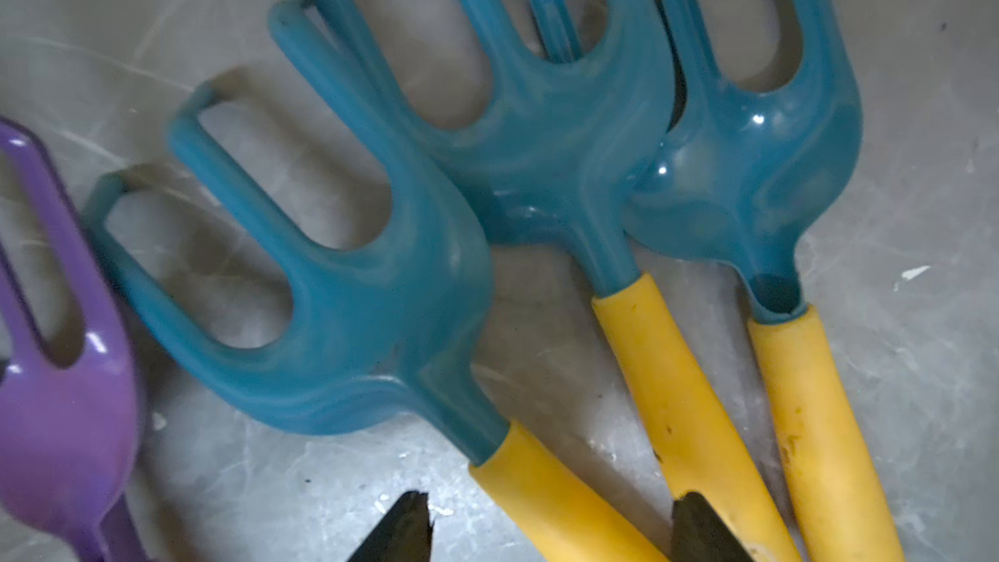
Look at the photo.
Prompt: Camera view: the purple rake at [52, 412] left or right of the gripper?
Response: Left

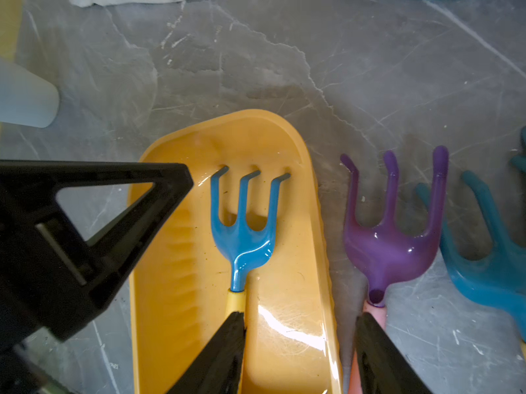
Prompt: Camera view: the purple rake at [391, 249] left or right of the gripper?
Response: Right

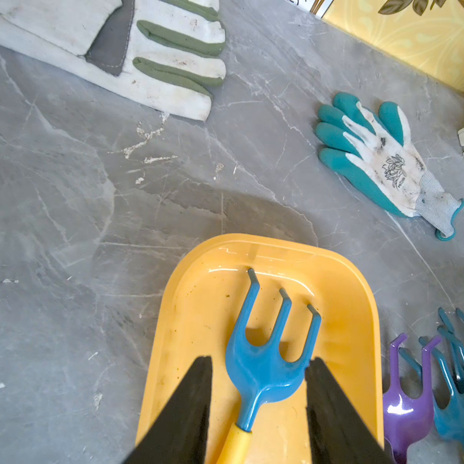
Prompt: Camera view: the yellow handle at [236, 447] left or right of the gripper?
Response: Left

